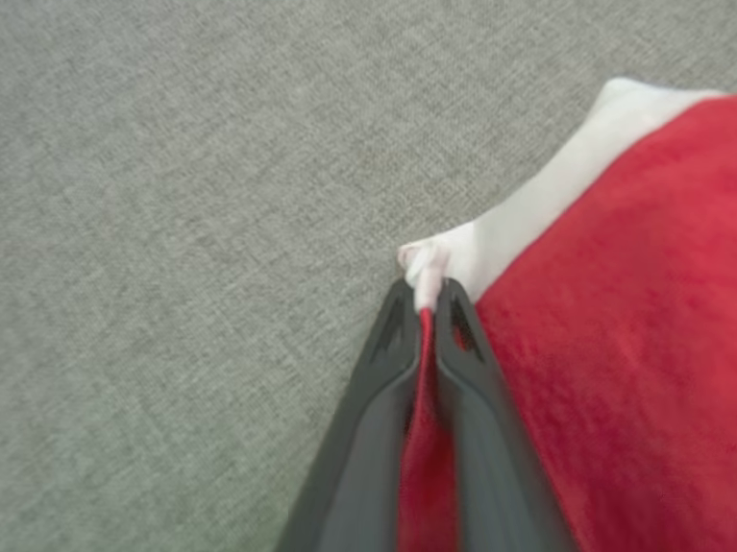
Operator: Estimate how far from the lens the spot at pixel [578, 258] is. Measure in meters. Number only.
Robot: 0.094
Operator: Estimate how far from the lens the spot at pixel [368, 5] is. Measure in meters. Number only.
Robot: 0.125
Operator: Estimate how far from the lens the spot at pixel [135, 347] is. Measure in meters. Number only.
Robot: 0.096
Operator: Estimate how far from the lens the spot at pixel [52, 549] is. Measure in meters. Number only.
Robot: 0.084
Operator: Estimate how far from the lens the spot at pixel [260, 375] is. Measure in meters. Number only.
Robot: 0.092
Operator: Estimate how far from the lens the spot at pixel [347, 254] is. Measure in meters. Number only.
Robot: 0.099
